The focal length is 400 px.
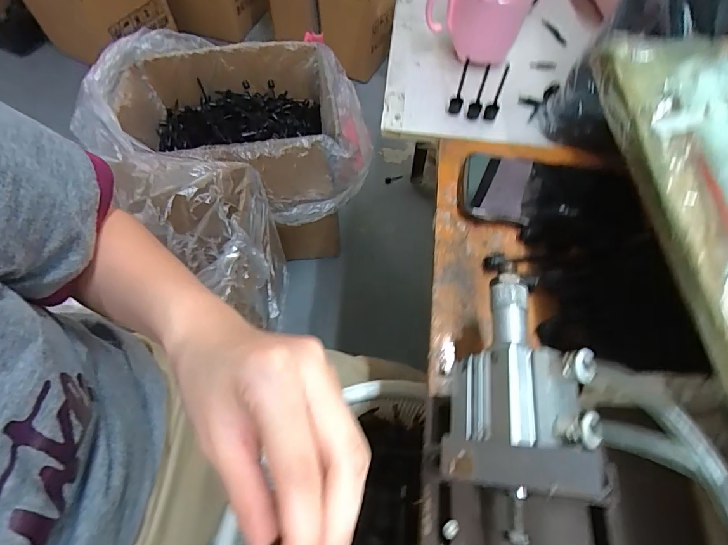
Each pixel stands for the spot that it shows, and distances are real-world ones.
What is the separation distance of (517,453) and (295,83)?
3.284ft

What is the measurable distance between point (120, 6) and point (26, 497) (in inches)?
69.18

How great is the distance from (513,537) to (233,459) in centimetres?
14.7

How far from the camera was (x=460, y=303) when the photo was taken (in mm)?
339

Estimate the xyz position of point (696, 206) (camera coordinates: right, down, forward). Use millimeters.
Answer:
(178, -36, 214)

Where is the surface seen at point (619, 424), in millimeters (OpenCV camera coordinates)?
(119, 71, 186)

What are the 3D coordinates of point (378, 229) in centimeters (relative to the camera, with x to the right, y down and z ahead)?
(5.0, -14.2, 132.9)

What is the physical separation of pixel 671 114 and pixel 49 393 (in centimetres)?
38.6

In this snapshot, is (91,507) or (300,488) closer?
(300,488)

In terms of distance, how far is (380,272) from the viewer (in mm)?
1330

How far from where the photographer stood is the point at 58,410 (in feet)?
0.712

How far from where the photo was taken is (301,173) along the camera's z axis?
83.9cm

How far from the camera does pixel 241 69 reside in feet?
3.145

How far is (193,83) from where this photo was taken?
97.2cm

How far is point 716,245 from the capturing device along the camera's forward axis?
7.85 inches

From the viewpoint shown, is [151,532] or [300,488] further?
[151,532]

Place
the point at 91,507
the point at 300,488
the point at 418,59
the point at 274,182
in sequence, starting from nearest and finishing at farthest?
the point at 300,488 → the point at 91,507 → the point at 418,59 → the point at 274,182

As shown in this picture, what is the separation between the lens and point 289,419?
153 mm

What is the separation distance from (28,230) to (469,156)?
36.3cm

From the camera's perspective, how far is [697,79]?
24.4cm

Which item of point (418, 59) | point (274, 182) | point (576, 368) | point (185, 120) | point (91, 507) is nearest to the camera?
point (576, 368)

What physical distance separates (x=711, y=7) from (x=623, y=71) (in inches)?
4.47

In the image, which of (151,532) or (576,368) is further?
(151,532)
